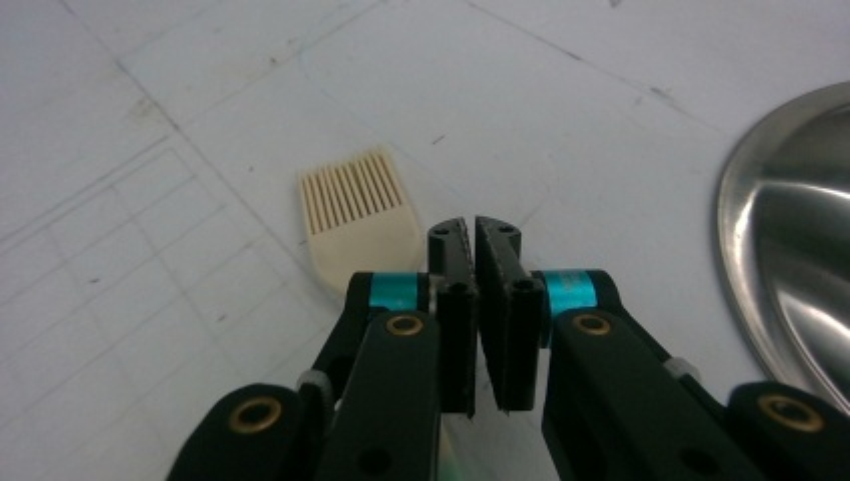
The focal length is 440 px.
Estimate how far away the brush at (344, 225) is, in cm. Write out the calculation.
Physical size ≈ 3.3 cm
Endpoints: (306, 238), (409, 204)
Apparent size = sqrt((409 - 306)^2 + (238 - 204)^2) = 108 px
Distance = focal length * physical size / apparent size = 440 * 3.3 / 108 = 13.4 cm
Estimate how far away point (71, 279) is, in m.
0.14
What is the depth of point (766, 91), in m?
0.15
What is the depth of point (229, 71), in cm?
18.0
